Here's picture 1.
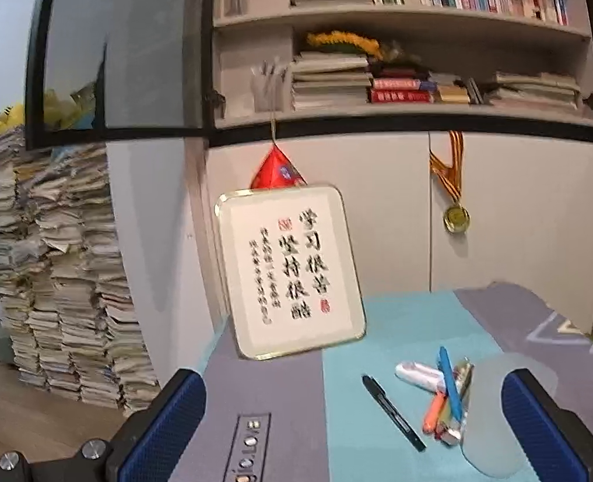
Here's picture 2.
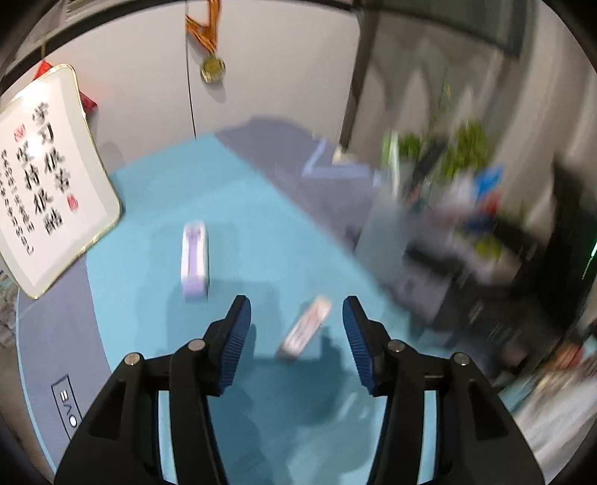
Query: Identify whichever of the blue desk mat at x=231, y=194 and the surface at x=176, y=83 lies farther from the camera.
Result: The surface at x=176, y=83.
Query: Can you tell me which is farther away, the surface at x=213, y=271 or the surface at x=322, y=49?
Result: The surface at x=322, y=49.
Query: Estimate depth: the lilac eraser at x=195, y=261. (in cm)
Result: ~18.3 centimetres.
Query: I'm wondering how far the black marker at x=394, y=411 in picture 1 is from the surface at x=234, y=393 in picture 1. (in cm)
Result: ~19.5 centimetres.
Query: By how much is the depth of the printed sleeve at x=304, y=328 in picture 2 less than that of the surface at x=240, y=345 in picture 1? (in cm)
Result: 31.6 centimetres.
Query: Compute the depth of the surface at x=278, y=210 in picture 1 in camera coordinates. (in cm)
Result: ~52.8 centimetres.
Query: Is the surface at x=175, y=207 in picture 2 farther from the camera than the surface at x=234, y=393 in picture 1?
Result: No.
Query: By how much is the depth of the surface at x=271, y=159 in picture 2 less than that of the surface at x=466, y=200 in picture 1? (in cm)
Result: 43.0 centimetres.
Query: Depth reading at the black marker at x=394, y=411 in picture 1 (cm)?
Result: ~34.0 centimetres.
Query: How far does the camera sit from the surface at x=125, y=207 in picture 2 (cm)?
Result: ~23.4 centimetres.
